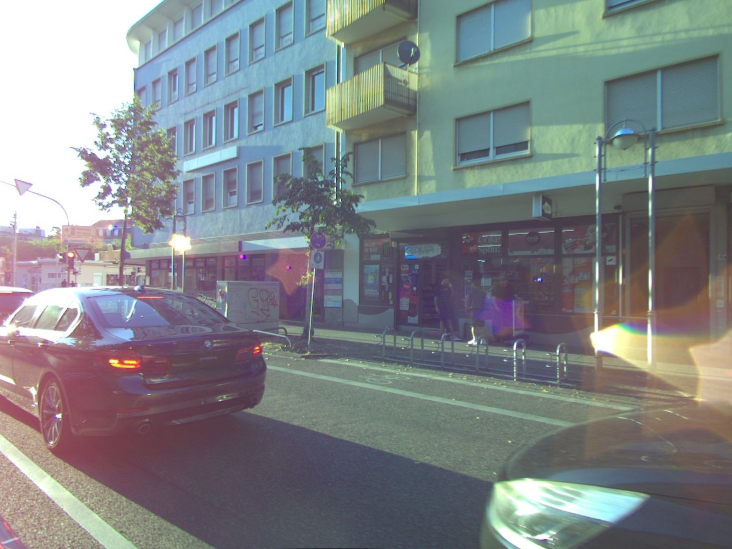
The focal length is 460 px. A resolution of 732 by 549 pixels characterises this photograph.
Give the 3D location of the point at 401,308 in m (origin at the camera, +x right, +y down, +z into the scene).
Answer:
(1.15, 1.07, 14.97)

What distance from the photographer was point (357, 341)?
12.8 metres

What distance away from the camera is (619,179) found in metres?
9.87

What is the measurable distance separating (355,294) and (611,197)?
8.25m

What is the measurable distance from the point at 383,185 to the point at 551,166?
17.5ft

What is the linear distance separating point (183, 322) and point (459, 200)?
9.03 meters

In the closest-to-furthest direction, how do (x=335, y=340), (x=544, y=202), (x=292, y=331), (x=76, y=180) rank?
(x=544, y=202) < (x=335, y=340) < (x=292, y=331) < (x=76, y=180)

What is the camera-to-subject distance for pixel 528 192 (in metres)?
11.2

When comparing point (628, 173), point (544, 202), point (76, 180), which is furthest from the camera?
point (76, 180)

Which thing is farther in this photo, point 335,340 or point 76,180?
point 76,180

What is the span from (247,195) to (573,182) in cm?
1393

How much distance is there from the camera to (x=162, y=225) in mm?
20236

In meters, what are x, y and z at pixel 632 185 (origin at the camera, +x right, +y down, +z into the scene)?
(5.82, -1.89, 10.45)

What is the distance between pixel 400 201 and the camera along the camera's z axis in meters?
12.9

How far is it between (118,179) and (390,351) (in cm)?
1258

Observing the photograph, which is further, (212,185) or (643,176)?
(212,185)

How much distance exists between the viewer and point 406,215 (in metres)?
14.5

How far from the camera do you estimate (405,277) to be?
49.1 ft

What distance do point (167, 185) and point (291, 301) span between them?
7.55m

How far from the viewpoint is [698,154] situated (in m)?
8.87

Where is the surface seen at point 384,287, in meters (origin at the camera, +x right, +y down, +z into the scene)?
(0.65, 0.45, 15.96)

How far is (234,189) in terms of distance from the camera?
2082 centimetres

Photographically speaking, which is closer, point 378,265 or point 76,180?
point 378,265
